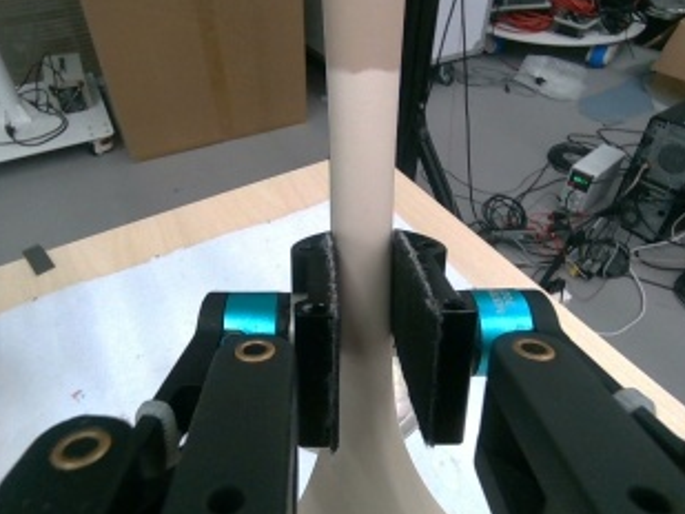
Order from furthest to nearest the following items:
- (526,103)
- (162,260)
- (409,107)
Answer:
(526,103) → (409,107) → (162,260)

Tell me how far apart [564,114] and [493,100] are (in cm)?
30.5

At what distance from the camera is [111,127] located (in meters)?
1.771

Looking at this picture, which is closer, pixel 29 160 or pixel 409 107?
pixel 409 107

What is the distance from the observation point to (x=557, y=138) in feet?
6.548

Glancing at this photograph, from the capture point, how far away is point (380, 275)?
0.341ft

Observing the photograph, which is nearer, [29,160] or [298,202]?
[298,202]

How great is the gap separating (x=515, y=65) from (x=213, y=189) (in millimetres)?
1760

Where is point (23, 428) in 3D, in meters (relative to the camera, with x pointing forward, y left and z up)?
(0.357, 0.248, -0.133)

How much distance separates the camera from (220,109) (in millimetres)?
1799

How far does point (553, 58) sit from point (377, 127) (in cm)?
277.2

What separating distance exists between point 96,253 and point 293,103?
1547 millimetres

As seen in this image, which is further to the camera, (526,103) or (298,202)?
(526,103)

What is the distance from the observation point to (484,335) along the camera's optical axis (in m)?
0.079

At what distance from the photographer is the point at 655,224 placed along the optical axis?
1.478 meters

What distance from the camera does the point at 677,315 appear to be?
4.364 ft

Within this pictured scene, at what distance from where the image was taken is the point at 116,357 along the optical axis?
407 mm

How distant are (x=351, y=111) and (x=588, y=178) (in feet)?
5.289

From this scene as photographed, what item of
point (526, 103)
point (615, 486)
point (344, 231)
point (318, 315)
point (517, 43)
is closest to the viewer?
point (615, 486)

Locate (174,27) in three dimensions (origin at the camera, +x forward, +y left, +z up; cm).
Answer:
(154.5, 55.4, 75.5)

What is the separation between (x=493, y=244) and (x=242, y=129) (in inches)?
41.30

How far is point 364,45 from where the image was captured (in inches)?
3.47

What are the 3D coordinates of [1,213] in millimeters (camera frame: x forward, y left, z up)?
(1540, 1144, 146)
